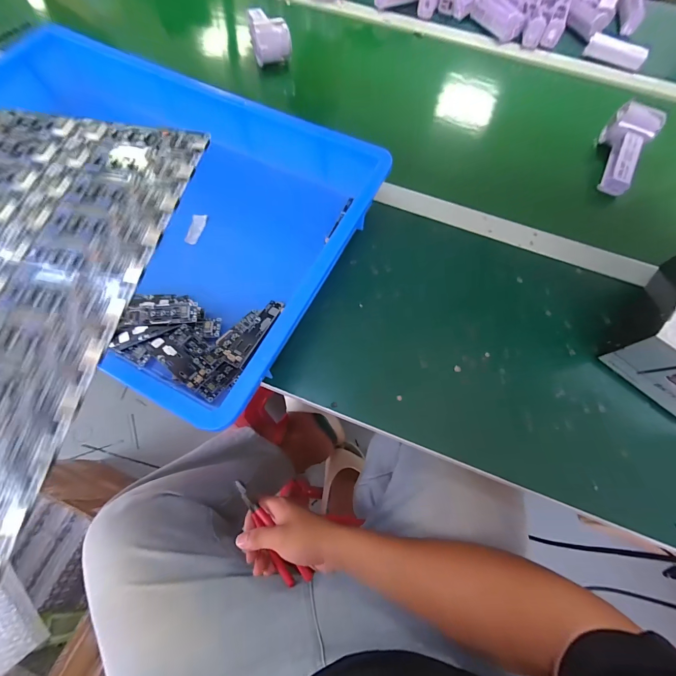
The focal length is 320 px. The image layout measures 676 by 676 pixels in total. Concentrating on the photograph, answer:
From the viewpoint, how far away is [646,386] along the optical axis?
35.1 centimetres

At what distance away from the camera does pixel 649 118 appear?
0.469m

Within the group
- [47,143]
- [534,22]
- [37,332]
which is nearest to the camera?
[37,332]

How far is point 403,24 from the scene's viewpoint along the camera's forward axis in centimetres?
63.5

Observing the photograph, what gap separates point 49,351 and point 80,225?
2.98 inches

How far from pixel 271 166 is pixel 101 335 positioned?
1.206ft

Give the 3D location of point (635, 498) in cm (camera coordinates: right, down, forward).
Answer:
(29.9, 16.1, 32.2)

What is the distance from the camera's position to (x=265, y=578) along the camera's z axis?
43.7 centimetres

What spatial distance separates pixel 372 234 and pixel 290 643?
1.702 feet

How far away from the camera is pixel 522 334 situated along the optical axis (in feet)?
1.273

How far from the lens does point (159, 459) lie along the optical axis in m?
1.027

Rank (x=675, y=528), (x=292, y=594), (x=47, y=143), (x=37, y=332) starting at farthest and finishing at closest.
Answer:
(x=292, y=594), (x=675, y=528), (x=47, y=143), (x=37, y=332)

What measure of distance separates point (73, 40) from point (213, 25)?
28.33 inches

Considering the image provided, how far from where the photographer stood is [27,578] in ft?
2.409

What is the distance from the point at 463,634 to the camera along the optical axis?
327 millimetres

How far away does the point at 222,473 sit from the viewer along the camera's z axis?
65.3 centimetres

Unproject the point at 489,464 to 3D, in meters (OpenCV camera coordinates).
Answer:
(0.157, 0.131, 0.331)

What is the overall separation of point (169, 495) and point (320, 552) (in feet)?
0.925

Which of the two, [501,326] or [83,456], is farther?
[83,456]

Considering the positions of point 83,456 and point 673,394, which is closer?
point 673,394

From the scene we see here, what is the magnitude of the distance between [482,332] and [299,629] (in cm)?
42.7

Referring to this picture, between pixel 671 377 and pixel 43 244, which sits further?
pixel 671 377

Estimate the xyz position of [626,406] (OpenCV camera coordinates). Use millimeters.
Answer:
(326, 77, 362)
